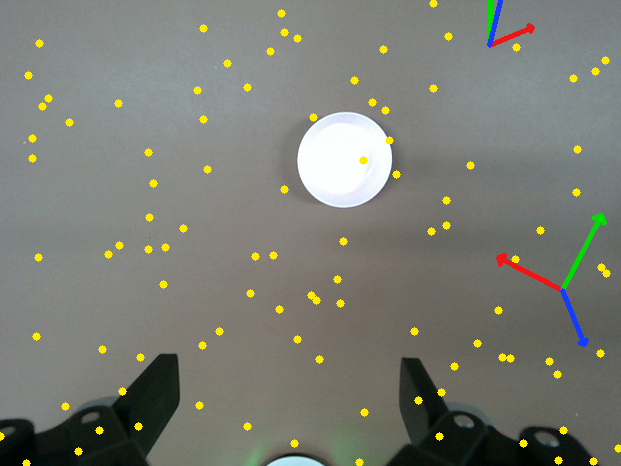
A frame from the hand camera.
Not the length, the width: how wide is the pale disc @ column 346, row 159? 12.8 cm, roughly.
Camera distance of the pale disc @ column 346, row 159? Maybe 51.3 cm.
